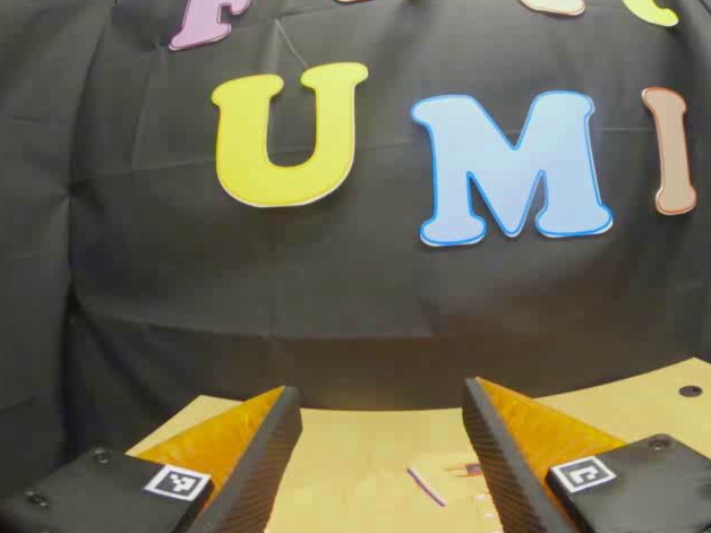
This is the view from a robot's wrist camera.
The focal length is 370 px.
Input: Tell me the distance between the camera and the point at (313, 383). Report lengths in millimeters.
Output: 694
Input: The point at (174, 86) or the point at (436, 72), farther from camera?
Output: point at (174, 86)
Input: Please verify whether the lens is less than 400 mm from the point at (362, 314). Return a boolean.
Output: false
